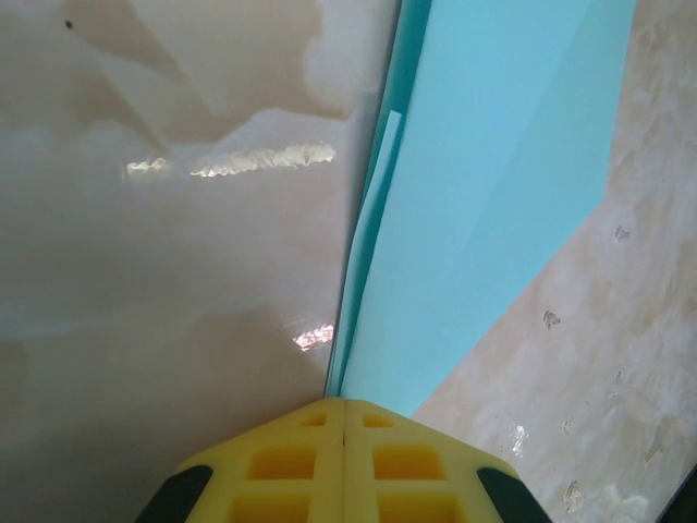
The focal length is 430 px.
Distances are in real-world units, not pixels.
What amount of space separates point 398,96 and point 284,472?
7.5 centimetres

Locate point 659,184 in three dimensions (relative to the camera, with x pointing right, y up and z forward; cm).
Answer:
(13.5, 3.4, 18.0)

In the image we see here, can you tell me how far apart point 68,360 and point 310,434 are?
0.040 metres

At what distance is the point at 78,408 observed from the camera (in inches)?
2.54

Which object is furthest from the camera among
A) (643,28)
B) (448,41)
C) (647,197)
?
(647,197)

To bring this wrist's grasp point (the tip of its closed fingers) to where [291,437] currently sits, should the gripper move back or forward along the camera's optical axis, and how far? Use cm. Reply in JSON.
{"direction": "back", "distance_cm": 2.0}

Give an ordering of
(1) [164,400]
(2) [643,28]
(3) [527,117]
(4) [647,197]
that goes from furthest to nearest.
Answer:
(4) [647,197] > (2) [643,28] > (3) [527,117] > (1) [164,400]

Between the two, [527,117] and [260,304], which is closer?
[260,304]

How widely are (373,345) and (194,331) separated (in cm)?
4.1

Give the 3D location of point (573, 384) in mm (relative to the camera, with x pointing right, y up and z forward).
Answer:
(91, -46, 166)

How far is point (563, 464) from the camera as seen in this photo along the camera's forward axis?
0.175 meters

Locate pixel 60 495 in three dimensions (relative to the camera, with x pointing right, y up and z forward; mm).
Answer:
(-43, -35, 65)

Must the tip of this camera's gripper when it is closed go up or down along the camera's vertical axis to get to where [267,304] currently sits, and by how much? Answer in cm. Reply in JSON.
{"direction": "up", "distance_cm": 2.7}

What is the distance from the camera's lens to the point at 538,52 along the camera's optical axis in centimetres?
11.4

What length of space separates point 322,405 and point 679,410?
286 millimetres

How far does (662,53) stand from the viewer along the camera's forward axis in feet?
0.518

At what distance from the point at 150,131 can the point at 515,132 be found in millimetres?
92

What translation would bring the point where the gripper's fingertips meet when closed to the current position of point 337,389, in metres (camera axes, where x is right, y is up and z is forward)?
(-0.002, 0.007, 0.000)

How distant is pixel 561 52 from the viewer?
120 millimetres

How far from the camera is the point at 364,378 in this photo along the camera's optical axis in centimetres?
9.7

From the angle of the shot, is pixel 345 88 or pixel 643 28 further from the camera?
pixel 643 28

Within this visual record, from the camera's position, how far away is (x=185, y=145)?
0.066 meters

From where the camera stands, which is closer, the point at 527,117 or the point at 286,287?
the point at 286,287

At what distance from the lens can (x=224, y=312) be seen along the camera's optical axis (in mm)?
75

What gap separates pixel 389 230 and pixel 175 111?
4.9 centimetres

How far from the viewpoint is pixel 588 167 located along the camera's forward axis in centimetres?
14.2

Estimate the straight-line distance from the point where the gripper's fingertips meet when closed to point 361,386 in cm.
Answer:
0.8
